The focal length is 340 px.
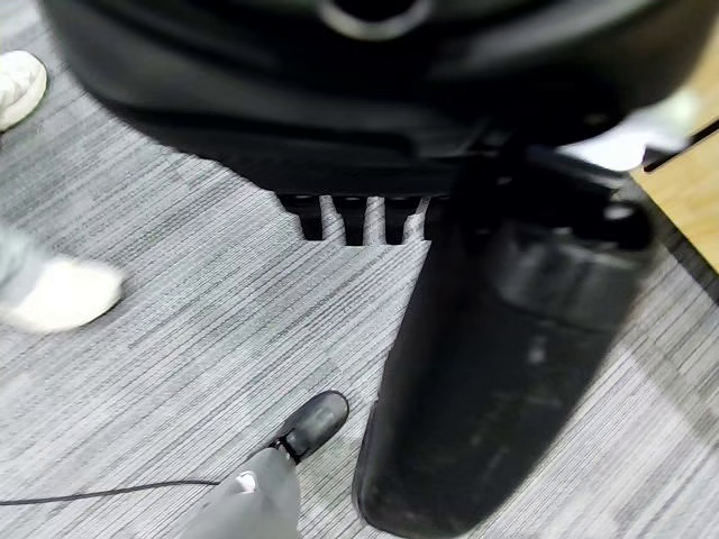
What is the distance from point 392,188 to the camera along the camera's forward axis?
3.11 inches

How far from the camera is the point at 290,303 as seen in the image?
0.613 meters

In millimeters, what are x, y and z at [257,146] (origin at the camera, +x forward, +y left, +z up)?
(62, 21, 24)

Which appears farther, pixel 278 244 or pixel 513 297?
pixel 278 244

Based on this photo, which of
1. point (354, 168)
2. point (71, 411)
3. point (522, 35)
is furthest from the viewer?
point (71, 411)

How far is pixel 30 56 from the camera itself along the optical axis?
63.5 centimetres

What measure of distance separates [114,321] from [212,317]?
0.530 ft

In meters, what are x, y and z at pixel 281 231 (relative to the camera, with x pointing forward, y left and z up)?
(0.639, 0.177, 0.094)

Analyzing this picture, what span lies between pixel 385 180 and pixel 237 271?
1.964ft

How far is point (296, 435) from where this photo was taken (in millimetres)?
542

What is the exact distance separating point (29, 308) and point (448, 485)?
2.361ft

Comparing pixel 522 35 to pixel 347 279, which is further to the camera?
pixel 347 279

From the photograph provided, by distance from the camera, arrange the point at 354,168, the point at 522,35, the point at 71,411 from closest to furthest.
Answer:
the point at 522,35
the point at 354,168
the point at 71,411

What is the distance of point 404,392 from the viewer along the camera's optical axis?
70 mm

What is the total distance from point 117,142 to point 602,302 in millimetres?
838

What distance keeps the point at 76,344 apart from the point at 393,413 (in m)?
0.711

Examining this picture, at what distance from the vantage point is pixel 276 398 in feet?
1.904

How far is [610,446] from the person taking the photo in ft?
2.003

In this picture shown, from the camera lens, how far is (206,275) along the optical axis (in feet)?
2.004

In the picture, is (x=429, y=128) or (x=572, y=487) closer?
(x=429, y=128)

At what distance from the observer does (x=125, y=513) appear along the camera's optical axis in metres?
0.530

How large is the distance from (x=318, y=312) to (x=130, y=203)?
395 mm

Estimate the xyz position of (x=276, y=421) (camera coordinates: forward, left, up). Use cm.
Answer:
(57.3, 16.6, -23.3)
